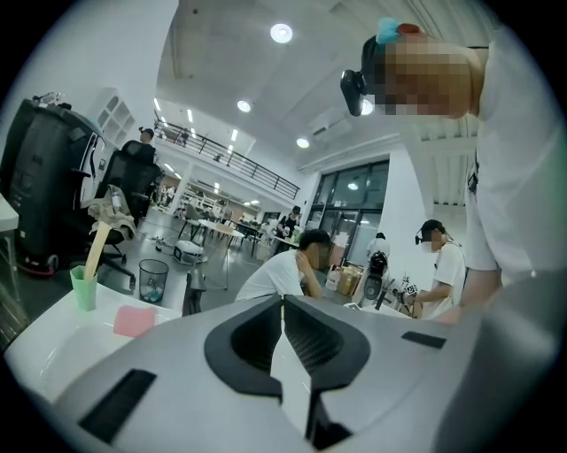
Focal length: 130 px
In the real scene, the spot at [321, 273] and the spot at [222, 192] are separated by 5.39 m, point to point.
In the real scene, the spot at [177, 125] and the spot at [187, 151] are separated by 1.55 m, point to point.
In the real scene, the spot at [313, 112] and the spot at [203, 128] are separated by 4.66 m, point to point.
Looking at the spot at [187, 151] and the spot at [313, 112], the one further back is the spot at [187, 151].
